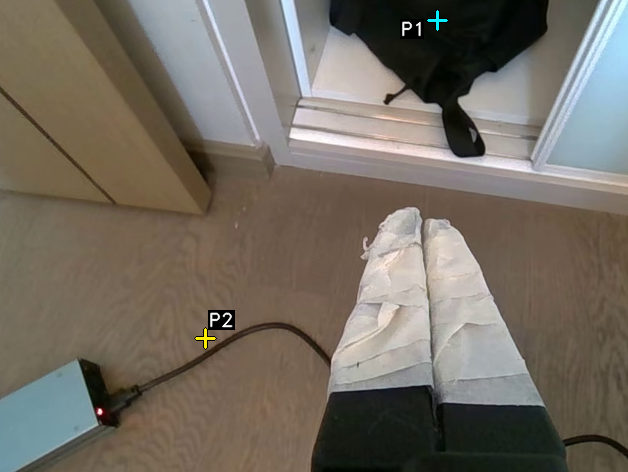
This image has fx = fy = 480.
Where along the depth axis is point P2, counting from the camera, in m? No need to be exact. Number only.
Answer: 0.76
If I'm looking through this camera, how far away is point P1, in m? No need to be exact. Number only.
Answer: 0.80
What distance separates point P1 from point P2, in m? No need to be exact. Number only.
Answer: 0.65
